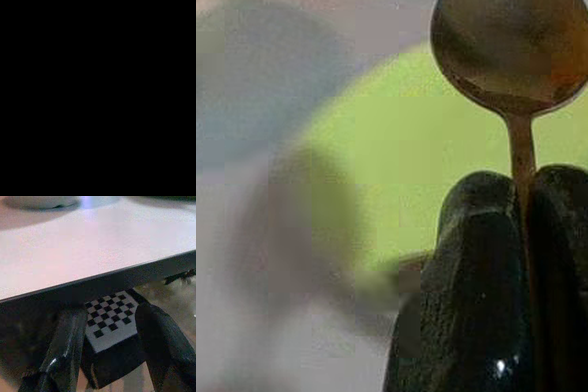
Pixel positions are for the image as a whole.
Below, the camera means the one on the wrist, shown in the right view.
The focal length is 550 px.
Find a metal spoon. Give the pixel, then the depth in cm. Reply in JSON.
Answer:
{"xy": [515, 28], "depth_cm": 12.5}

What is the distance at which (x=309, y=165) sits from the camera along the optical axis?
225mm

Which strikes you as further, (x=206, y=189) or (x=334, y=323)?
(x=206, y=189)

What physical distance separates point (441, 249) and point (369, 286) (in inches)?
4.61

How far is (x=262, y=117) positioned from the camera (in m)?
0.260

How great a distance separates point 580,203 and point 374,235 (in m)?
0.127

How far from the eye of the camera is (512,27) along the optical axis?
0.125 m

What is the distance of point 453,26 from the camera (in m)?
0.127

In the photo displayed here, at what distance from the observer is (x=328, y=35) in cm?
30.8

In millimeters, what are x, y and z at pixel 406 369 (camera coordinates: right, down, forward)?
(2, 19, 62)

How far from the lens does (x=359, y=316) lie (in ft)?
0.602

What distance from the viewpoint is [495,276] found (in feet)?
0.215

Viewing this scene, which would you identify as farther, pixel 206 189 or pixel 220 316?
pixel 206 189

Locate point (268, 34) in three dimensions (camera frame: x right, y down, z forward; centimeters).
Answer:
(-6.7, -8.9, 31.0)

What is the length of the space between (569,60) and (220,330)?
0.135 meters

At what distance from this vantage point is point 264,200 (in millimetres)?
222

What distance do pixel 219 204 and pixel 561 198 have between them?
0.169 m
